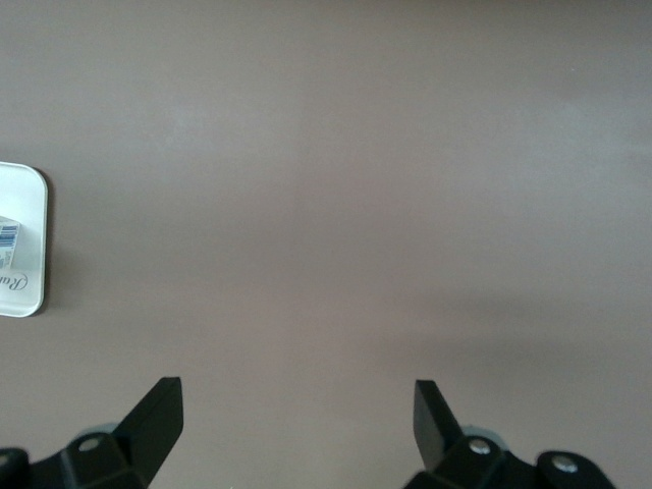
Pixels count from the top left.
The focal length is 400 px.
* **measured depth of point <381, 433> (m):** 0.591
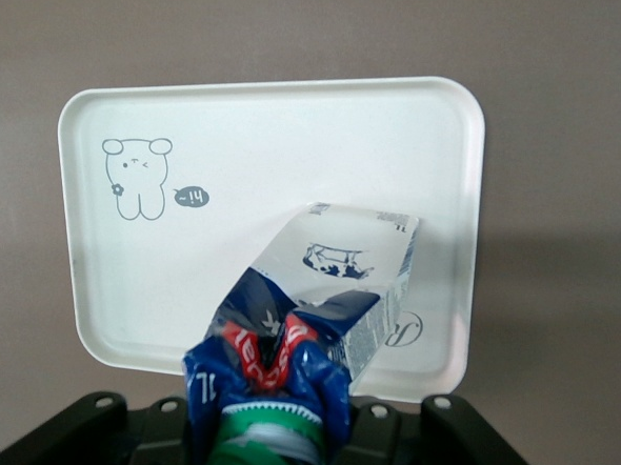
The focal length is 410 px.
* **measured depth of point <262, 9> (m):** 0.276
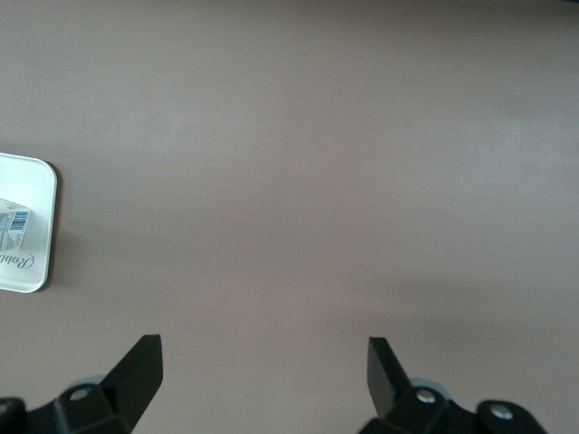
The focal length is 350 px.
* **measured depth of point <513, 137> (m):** 0.539
